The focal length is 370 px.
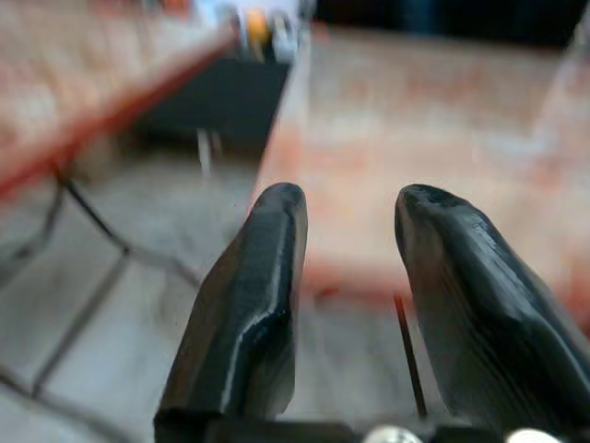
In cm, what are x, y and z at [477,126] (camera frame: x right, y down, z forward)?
(16.9, -8.3, 34.3)

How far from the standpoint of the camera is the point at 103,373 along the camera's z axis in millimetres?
870

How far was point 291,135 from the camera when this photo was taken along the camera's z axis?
0.29 m

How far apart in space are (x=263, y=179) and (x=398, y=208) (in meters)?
0.14

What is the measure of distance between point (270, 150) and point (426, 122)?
0.557ft

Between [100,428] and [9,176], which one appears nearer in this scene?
[9,176]

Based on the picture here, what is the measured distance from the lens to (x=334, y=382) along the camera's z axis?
2.969 feet

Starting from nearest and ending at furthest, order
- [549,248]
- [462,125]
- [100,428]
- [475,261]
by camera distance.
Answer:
[475,261]
[549,248]
[462,125]
[100,428]

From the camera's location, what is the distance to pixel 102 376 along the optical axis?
863 millimetres

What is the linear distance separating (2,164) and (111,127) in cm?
12.2

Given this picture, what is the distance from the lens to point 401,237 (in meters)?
0.10

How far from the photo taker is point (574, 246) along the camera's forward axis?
0.619 ft

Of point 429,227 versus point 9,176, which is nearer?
point 429,227

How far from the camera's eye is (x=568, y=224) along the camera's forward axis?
20.7cm

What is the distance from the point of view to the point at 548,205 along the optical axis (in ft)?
0.73

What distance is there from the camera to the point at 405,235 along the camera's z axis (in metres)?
0.09

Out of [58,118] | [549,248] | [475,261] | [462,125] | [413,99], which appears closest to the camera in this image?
[475,261]

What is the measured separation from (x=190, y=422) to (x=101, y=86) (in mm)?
381

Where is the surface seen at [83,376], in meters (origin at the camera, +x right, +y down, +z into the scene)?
(-0.489, 0.369, 0.858)

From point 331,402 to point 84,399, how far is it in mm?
549

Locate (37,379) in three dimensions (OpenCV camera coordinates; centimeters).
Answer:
(-58.4, 37.0, 84.2)

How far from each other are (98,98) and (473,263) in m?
0.35
